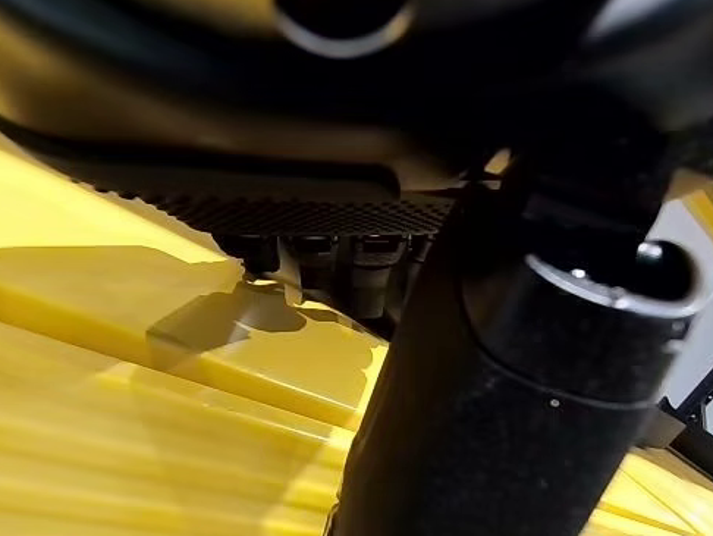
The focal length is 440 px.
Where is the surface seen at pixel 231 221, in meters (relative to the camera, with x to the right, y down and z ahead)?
(-0.024, -0.009, 0.087)

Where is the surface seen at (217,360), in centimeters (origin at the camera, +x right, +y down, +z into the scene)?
(-3.3, 2.3, 10.6)

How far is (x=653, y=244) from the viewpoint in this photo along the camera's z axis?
0.063 metres

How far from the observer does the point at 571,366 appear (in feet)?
0.200

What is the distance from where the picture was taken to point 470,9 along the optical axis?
0.172ft

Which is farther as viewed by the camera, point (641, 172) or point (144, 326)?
point (144, 326)

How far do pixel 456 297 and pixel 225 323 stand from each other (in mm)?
83

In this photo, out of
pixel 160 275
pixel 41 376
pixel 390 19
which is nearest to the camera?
pixel 390 19

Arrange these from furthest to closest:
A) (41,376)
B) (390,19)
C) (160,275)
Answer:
(160,275) > (41,376) > (390,19)

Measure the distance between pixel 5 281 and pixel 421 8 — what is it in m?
0.099

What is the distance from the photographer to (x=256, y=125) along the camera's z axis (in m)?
0.059

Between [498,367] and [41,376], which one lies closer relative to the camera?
[498,367]

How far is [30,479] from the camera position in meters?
0.098

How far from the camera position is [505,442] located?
0.066 meters

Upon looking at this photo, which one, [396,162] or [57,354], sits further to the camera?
[57,354]

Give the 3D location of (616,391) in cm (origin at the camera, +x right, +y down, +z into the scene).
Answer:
(3.6, 1.7, 6.2)

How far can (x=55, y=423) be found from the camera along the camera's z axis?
0.094 m

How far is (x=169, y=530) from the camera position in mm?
111

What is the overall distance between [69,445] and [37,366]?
21 mm

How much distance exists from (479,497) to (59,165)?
0.081 meters

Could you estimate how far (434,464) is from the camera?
0.227 feet

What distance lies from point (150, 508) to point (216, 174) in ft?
0.301
